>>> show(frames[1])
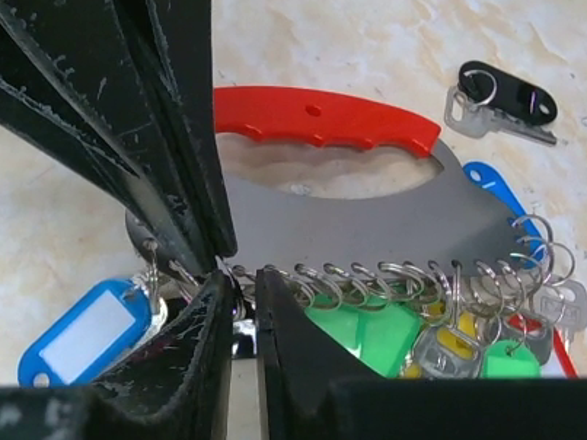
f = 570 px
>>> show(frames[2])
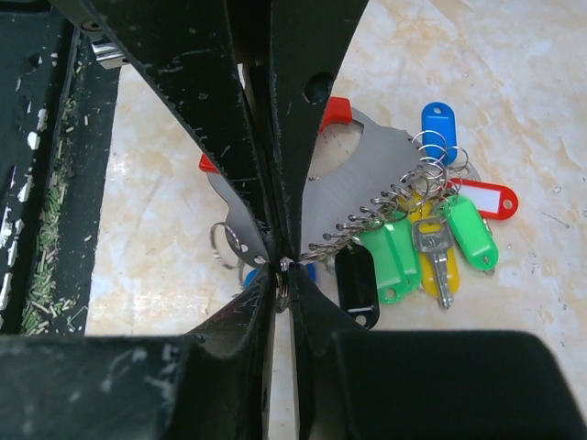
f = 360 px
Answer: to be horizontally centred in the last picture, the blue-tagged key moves left.
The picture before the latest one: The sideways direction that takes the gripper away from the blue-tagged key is right.
